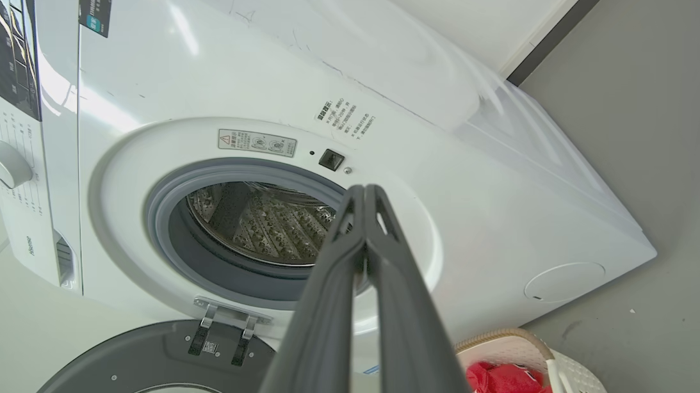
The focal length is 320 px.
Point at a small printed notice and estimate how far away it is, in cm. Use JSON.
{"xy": [242, 140], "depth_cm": 33.8}
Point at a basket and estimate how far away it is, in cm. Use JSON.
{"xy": [509, 345], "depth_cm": 46.0}
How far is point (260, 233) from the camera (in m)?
0.791
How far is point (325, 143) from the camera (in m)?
0.337
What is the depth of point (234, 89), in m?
0.277
